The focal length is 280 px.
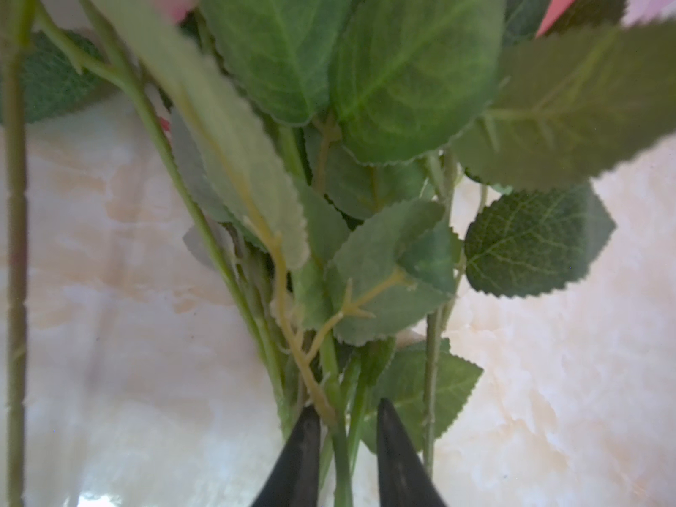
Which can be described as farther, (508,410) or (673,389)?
(673,389)

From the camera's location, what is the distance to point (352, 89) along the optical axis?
0.066 meters

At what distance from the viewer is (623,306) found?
178 millimetres

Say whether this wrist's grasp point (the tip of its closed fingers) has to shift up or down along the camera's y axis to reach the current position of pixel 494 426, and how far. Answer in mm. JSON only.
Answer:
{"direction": "down", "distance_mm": 33}

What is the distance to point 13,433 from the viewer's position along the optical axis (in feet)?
0.297

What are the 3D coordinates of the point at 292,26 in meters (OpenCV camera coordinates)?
(-0.010, -0.045, 0.061)

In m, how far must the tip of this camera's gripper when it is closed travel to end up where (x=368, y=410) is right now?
0.016

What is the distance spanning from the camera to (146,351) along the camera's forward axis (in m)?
0.102

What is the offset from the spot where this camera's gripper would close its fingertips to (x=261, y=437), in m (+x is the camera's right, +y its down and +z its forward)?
(-0.032, 0.016, 0.017)

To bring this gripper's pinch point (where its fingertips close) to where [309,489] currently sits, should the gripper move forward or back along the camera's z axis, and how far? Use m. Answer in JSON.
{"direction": "back", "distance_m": 0.024}

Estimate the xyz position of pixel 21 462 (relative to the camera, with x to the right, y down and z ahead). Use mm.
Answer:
(-98, 61, 91)

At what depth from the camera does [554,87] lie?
2.12 inches

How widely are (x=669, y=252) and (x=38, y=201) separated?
1.148 feet

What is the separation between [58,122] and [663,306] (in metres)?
0.342

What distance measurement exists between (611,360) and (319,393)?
0.660 feet

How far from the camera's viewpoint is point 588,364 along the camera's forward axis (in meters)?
0.167

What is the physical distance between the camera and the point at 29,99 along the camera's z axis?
0.091 m

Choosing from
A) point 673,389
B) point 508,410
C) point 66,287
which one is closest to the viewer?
point 66,287

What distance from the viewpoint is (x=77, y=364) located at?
9.6 centimetres

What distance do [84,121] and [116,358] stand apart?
7.6 cm

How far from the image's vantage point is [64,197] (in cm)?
9.7

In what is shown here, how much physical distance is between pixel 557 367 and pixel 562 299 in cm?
3.6

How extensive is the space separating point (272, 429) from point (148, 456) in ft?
0.137

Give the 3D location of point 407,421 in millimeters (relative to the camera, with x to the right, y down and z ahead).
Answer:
(27, 60, 108)

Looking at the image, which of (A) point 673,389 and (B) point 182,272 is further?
(A) point 673,389

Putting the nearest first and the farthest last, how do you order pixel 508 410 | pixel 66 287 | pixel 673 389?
pixel 66 287 < pixel 508 410 < pixel 673 389
